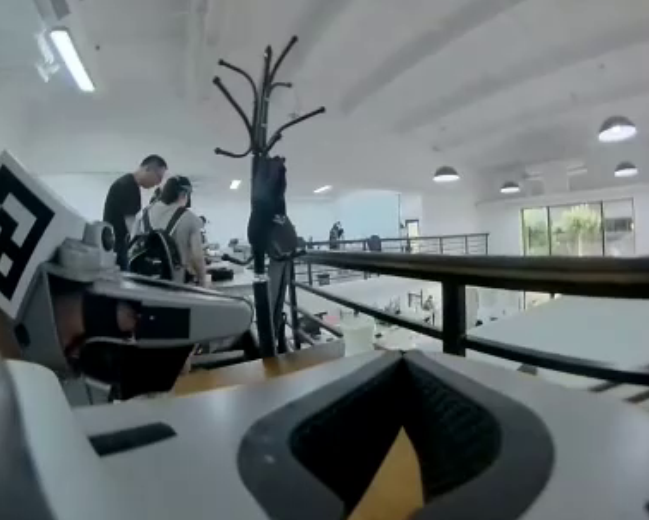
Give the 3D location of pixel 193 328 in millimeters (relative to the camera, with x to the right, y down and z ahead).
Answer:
(-79, 41, 156)

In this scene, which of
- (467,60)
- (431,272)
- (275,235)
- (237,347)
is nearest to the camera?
(431,272)

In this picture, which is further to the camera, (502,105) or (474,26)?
(502,105)

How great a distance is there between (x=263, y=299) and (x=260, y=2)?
3.17 metres

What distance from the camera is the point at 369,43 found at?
2.76 meters

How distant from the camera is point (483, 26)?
1.96 metres

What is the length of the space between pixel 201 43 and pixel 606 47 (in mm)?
5264

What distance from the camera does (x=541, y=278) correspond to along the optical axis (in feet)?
1.31

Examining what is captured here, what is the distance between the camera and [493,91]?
3.03 metres

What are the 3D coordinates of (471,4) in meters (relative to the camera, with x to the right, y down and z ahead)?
(1.448, -2.903, 1.736)

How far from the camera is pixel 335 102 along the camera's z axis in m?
4.37

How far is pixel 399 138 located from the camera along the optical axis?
16.907 feet

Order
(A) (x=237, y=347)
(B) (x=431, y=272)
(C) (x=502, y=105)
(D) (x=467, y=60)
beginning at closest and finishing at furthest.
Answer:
(B) (x=431, y=272) → (A) (x=237, y=347) → (D) (x=467, y=60) → (C) (x=502, y=105)

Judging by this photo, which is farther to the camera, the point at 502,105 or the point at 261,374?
the point at 502,105

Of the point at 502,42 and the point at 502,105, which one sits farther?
the point at 502,105

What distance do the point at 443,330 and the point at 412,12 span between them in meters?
3.48

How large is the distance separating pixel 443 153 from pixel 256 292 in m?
5.96

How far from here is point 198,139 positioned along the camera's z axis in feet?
13.37

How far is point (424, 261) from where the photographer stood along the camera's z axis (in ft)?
2.29

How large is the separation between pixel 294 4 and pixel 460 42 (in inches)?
85.61

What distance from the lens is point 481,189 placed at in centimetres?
528.0

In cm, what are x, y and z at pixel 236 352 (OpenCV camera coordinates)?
(-38.3, 39.1, 111.5)

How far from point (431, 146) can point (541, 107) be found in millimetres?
2623
